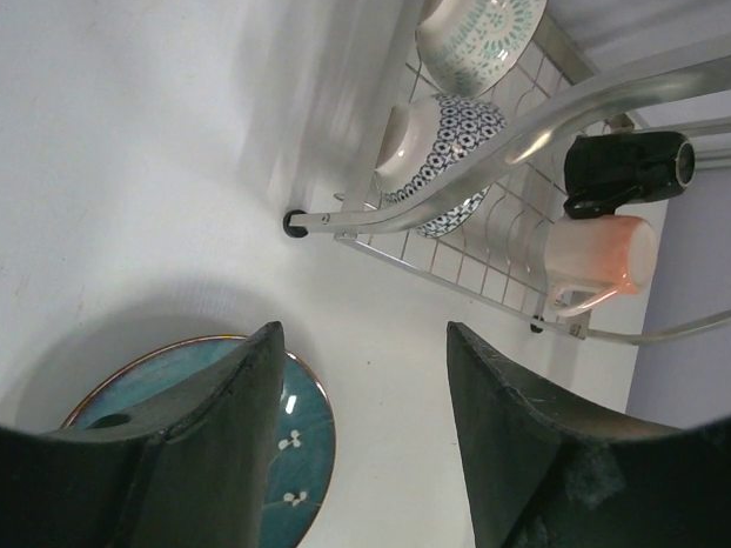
How far does the spot at 449,57 sit from the spot at 551,432? In millimetres, please. A rough figure will do.
Answer:
About 340 mm
Locate a cream mug and estimate the distance from the camera (millimetres). Don't guess: give 'None' if it isn't shown.
Answer:
597,253, 473 mm
which one closer to camera, the spot at 58,111 or the spot at 550,133?
Answer:
The spot at 550,133
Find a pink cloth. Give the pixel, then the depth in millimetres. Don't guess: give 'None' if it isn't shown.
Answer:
None
